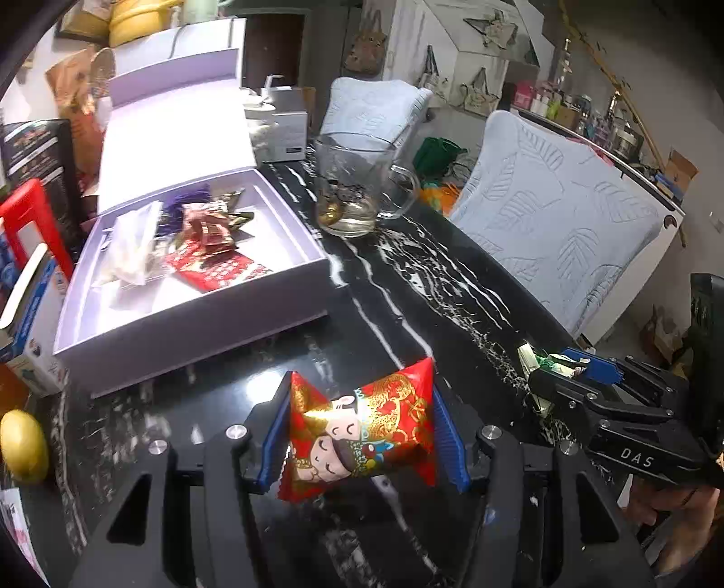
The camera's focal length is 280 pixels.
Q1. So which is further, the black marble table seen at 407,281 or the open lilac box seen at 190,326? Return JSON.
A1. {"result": "black marble table"}

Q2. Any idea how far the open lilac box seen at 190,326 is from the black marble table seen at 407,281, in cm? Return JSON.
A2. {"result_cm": 20.3}

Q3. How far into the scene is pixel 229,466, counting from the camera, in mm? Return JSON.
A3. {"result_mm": 60}

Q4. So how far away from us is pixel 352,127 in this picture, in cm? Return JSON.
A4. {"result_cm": 71.7}

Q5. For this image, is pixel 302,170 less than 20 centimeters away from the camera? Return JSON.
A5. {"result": false}

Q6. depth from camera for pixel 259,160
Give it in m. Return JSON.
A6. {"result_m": 0.416}

